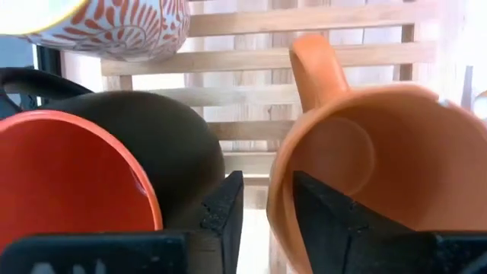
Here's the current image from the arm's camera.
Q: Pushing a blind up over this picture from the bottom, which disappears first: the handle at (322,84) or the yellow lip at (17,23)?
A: the handle
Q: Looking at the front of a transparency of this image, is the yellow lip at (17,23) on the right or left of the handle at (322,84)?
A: left
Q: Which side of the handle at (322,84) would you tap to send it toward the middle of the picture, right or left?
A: right
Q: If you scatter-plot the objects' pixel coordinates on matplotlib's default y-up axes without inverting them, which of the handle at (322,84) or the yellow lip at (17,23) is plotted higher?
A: the handle
